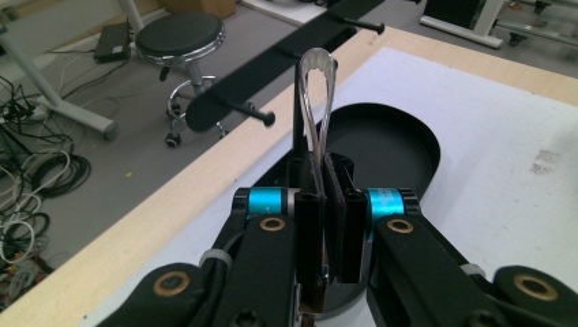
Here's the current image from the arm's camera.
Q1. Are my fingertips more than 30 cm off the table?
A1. No

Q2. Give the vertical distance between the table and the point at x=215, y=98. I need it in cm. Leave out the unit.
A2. 19.6

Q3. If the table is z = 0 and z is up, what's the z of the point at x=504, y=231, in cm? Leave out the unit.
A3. 0.0

